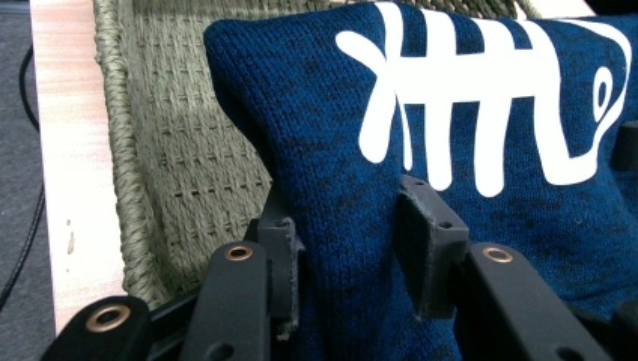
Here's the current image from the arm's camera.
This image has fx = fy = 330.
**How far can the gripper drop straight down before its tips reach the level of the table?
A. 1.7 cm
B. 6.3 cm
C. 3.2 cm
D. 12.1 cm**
D

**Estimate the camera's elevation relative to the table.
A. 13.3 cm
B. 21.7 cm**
B

